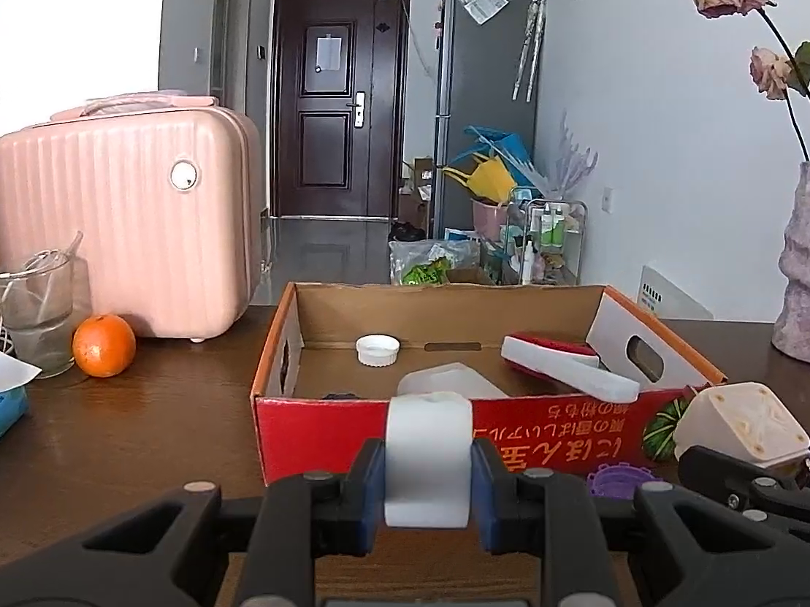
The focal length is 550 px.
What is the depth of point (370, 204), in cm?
475.3
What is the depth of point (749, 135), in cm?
100.8
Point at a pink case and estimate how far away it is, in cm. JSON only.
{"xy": [174, 256], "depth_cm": 48.5}
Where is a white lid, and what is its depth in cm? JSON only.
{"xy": [377, 348], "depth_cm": 51.6}
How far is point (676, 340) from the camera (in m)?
0.425
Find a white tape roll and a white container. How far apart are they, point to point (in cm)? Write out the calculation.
White tape roll: at (430, 428), depth ≈ 14.2 cm
White container: at (743, 421), depth ≈ 17.6 cm
Gap across the image ≈ 11.6 cm
Depth gap = 17.6 - 14.2 = 3.4 cm
Distance = sqrt(gap across the image^2 + depth gap^2) = sqrt(11.6^2 + 3.4^2) = 12.1 cm
